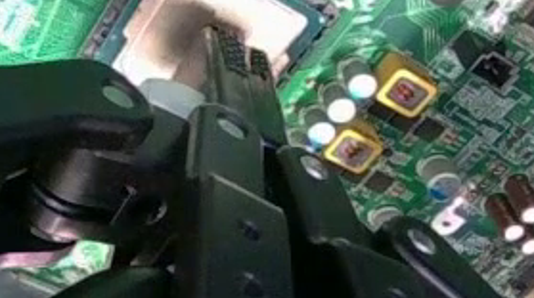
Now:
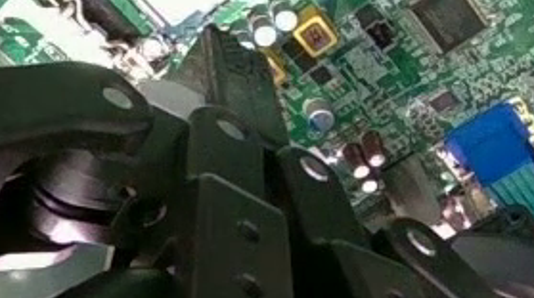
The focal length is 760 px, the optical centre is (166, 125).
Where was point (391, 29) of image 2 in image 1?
[504, 58]
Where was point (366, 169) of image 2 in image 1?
[520, 227]
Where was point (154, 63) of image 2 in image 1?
hidden
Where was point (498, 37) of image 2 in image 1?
out of view
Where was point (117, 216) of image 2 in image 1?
on the gripper
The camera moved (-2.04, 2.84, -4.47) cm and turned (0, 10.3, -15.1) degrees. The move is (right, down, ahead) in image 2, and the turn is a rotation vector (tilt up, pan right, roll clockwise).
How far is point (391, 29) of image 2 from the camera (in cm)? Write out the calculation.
In image 1: (504, 58)
Lens distortion: small
Corrected for the turn = (504, 58) rotated by (0, -10.3, 15.1) degrees = (358, 130)
Shift in y = 130 − 29 = 101 px
Pixels from centre = 130 − 125 = 5 px
Depth = (focal length × move down − pixels from centre × move ahead) ÷ shift = (760 × 2.84 − 5 × (-4.47)) ÷ 101 = (2158.4 − (-22.35)) ÷ 101 = 2180.75 ÷ 101 = 21.6 cm
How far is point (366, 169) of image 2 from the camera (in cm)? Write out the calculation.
In image 1: (520, 227)
Lens distortion: small
Corrected for the turn = (520, 227) rotated by (0, -10.3, 15.1) degrees = (331, 287)
Shift in y = 287 − 169 = 118 px
Pixels from centre = 287 − 125 = 162 px
Depth = (focal length × move down − pixels from centre × move ahead) ÷ shift = (760 × 2.84 − 162 × (-4.47)) ÷ 118 = (2158.4 − (-724.14)) ÷ 118 = 2882.54 ÷ 118 = 24.4 cm
